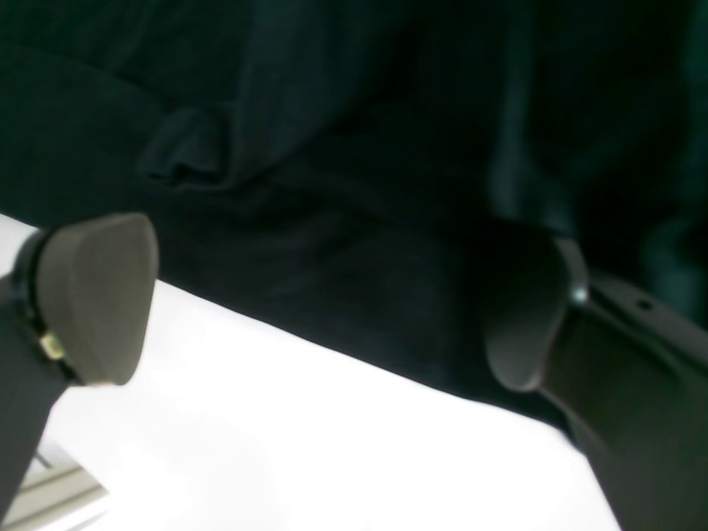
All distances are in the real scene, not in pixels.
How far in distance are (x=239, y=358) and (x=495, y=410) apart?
0.135 metres

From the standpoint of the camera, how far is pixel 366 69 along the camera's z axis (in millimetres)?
185

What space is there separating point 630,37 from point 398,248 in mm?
108

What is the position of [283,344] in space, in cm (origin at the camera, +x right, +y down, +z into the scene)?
(-3.9, 4.3, 21.8)

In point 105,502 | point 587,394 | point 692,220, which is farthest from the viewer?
point 105,502

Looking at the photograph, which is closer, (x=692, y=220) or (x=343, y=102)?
(x=692, y=220)

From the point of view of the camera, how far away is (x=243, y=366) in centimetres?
22.7

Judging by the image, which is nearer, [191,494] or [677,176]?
[677,176]

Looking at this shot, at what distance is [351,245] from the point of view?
18.8 centimetres

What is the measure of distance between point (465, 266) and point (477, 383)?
0.051 metres

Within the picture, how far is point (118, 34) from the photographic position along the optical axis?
0.245 m

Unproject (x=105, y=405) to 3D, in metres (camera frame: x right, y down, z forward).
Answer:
(-0.174, 0.099, 0.265)

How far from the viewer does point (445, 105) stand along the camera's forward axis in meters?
0.165

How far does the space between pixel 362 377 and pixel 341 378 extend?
0.038 ft

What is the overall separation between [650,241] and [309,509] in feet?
0.628

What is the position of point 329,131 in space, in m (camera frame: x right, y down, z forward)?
(-0.012, -0.062, 0.187)

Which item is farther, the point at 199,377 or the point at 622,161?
the point at 199,377

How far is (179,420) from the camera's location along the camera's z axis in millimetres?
241

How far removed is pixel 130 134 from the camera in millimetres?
201

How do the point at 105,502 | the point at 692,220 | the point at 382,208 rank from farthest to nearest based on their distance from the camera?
the point at 105,502 > the point at 382,208 > the point at 692,220

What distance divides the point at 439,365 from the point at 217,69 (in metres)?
0.195

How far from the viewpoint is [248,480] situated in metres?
0.223

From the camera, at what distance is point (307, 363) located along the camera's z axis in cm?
21.2
